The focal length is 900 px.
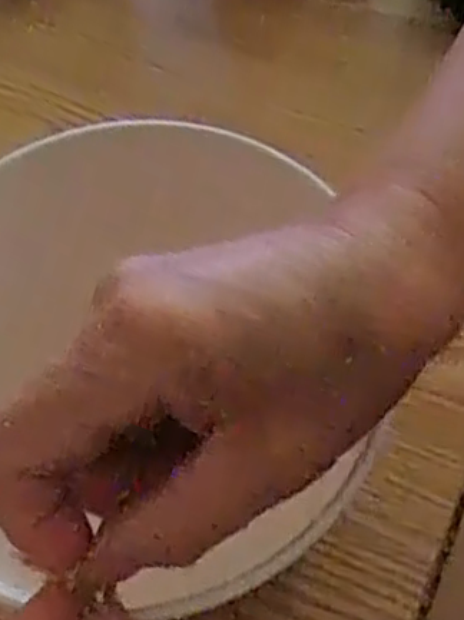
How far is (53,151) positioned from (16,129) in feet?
0.61

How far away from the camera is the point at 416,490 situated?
0.38 m

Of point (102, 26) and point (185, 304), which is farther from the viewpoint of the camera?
point (102, 26)

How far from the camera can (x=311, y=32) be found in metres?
0.51

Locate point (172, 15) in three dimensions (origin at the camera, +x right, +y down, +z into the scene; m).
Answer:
(-0.036, -0.177, 0.532)

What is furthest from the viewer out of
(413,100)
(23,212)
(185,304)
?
(413,100)

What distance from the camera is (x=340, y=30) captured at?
0.50 metres

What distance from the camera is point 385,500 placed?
38.1 centimetres

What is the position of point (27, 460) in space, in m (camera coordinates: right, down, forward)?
(-0.047, 0.034, 0.210)

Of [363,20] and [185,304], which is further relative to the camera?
[363,20]

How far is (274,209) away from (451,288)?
0.11 m

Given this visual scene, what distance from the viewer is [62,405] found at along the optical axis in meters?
0.21

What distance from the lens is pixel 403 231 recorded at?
221 mm

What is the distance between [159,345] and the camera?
20.4 centimetres

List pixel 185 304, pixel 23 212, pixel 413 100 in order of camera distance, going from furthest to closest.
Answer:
pixel 413 100 > pixel 23 212 > pixel 185 304

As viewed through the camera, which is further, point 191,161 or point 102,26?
point 102,26

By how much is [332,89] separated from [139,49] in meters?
0.12

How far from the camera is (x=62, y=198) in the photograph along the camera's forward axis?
1.044 feet

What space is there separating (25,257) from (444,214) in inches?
6.18

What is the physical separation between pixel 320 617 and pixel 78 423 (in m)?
0.20

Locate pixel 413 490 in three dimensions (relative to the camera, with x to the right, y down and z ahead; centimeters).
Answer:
(7.7, 7.6, 38.2)

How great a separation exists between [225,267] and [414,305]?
0.156ft

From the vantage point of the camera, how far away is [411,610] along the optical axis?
36.2 centimetres
